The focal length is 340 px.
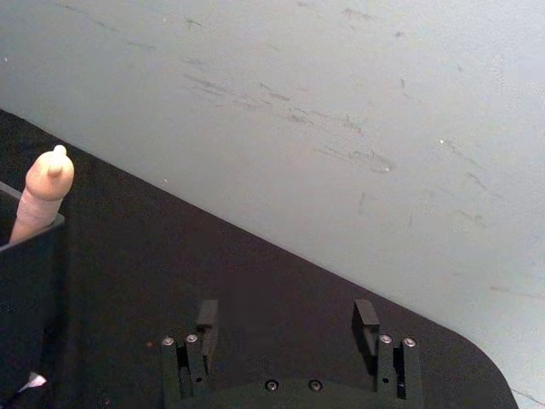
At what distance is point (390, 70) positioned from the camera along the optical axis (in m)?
0.344

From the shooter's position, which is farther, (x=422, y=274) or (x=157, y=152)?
(x=157, y=152)

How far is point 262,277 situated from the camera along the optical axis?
1.260 feet

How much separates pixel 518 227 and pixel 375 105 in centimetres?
20.5

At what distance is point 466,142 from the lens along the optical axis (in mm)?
347

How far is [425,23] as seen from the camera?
32.1 cm

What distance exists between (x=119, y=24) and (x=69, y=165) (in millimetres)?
354

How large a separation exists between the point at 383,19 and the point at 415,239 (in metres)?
0.244

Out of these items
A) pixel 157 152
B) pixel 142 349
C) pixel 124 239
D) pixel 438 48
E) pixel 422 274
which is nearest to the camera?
pixel 142 349

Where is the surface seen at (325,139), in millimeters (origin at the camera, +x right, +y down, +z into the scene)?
(63, -76, 389)

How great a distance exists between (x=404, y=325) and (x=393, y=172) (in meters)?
0.180

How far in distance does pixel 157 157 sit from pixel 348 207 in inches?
10.55

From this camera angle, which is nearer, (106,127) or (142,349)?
(142,349)

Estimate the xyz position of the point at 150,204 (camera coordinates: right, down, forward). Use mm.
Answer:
(-153, 0, 423)

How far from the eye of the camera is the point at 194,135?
1.434ft

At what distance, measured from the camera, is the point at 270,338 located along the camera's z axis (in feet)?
1.049

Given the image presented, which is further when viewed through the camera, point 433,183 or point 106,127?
point 106,127

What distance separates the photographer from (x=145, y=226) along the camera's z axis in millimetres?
389

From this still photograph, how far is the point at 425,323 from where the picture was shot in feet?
1.332

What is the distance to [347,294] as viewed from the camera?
40.4 cm

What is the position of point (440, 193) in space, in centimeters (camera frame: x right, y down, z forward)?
(19.0, -1.2, 37.3)

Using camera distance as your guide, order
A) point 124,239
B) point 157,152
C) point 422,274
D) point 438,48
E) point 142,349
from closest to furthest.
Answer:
point 142,349 < point 438,48 < point 124,239 < point 422,274 < point 157,152

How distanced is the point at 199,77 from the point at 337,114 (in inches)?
6.83
